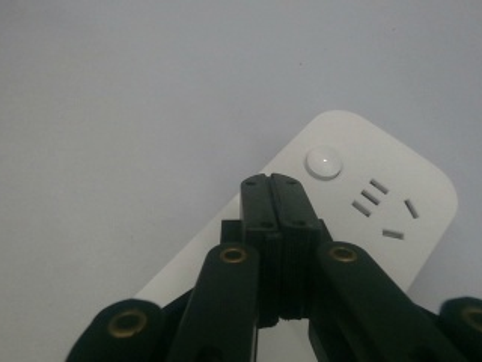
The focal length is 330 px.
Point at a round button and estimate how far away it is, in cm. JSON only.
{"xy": [323, 162], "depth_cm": 13.2}
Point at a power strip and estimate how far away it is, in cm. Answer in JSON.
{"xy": [383, 196], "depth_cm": 12.7}
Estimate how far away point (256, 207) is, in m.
0.083
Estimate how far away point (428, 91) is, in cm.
19.4
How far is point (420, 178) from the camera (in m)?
0.130
